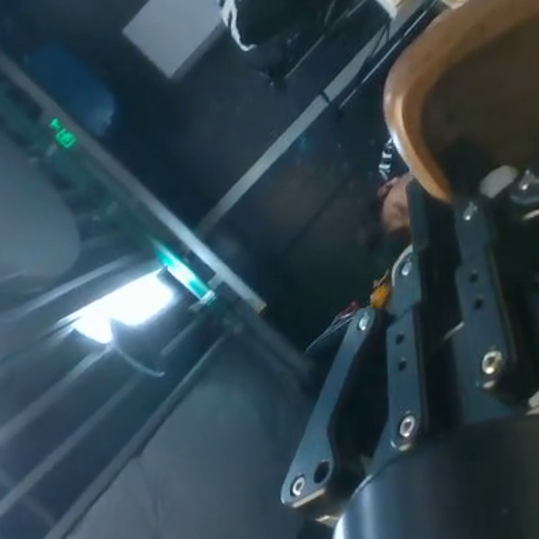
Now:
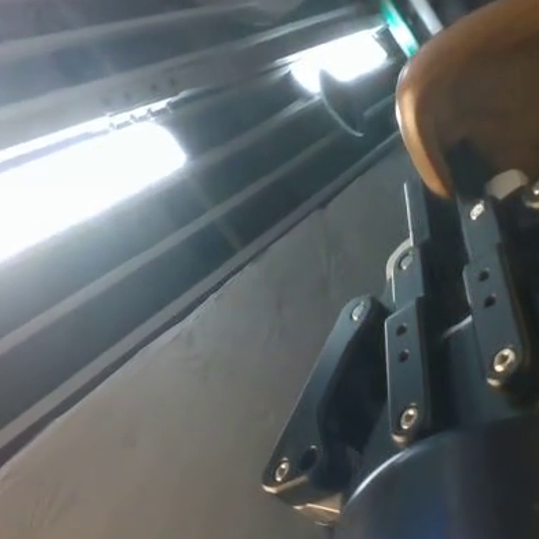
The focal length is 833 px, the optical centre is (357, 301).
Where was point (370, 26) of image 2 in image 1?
[149, 272]
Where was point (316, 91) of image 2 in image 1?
[108, 341]
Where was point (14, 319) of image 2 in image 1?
out of view
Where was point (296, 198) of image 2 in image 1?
[107, 453]
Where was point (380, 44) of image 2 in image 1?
[164, 285]
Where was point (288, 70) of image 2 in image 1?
[72, 328]
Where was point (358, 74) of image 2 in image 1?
[148, 316]
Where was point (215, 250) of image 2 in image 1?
[26, 531]
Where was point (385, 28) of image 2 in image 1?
[164, 270]
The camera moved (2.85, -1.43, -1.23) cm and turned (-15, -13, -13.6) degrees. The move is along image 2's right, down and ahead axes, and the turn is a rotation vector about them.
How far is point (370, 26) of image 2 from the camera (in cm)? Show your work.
Same point in image 1: (149, 272)
Lens distortion: small
Without the rotation = (149, 272) rotated by (15, 13, 13.6) degrees = (375, 24)
Disparity in x = 375 − 370 = 5 px, too small to triangulate
Depth ≈ 386.5 cm
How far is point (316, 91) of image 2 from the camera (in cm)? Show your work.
Same point in image 1: (108, 341)
Lens distortion: small
Without the rotation = (108, 341) rotated by (15, 13, 13.6) degrees = (323, 87)
Disparity in x = 323 − 316 = 7 px, too small to triangulate
Depth ≈ 334.2 cm
